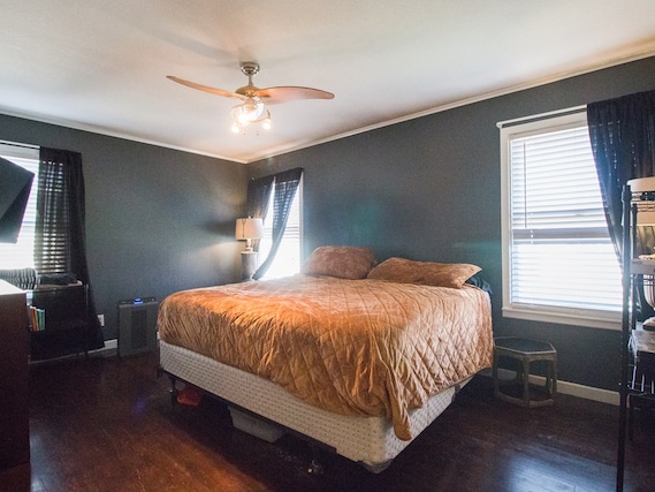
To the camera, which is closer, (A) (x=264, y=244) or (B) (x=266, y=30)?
(B) (x=266, y=30)

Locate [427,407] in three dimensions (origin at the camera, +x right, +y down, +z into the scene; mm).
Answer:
(550, 887, 1891)

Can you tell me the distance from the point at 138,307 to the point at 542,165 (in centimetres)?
424

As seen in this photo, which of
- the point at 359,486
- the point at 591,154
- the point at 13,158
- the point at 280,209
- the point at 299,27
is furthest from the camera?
the point at 280,209

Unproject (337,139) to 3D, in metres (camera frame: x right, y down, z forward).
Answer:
(0.13, -1.31, 4.25)

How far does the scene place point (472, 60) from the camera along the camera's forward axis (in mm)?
2501

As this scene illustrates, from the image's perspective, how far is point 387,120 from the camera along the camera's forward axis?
375 centimetres

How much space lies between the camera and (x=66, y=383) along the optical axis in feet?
9.78

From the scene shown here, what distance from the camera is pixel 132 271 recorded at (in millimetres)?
4174

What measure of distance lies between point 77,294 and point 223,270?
192cm

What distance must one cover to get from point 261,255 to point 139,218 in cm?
168

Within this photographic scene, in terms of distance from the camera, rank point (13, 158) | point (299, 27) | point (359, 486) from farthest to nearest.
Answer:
point (13, 158) → point (299, 27) → point (359, 486)

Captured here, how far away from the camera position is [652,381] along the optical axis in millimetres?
1630

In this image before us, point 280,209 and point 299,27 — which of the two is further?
point 280,209

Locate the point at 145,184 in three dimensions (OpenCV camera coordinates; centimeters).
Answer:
(-230, -77, 430)

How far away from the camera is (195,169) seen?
4.81 meters

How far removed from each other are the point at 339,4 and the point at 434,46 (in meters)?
0.78

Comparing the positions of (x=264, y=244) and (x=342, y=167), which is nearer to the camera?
(x=342, y=167)

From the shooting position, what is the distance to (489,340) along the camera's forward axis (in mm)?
2680

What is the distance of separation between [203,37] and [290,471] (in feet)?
8.55

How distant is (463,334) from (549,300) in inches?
41.6

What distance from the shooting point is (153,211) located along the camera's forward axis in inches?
171

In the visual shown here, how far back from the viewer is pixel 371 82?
2.85 meters
